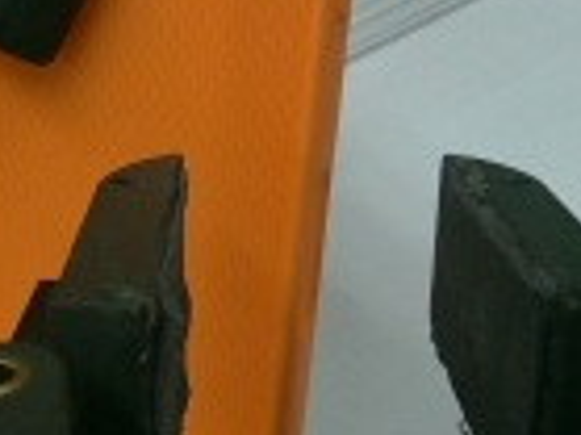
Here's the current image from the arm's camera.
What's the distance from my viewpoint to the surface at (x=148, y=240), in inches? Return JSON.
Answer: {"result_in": 3.1}
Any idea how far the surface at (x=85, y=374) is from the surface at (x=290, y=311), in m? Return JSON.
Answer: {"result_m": 0.067}
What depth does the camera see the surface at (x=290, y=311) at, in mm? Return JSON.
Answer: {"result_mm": 134}
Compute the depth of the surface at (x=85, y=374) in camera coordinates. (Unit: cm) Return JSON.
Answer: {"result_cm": 7.0}
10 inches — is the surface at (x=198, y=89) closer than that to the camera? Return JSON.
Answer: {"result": true}
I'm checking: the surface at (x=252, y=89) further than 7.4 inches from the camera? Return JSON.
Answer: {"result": false}
